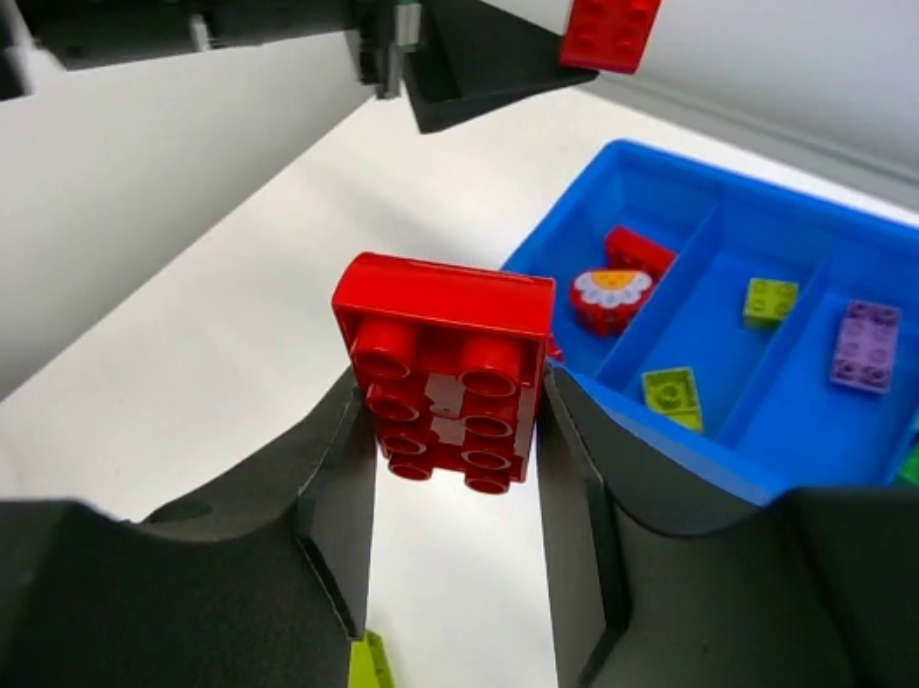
Q1. To tow the blue tray at (781, 428) toward the nearer side edge of the picture, do you pull it left?
A1. no

Q2. Moving sideways at a steady speed, the purple brick at (867, 332) would exit the picture quickest by heading which way, left or right?
A2. right

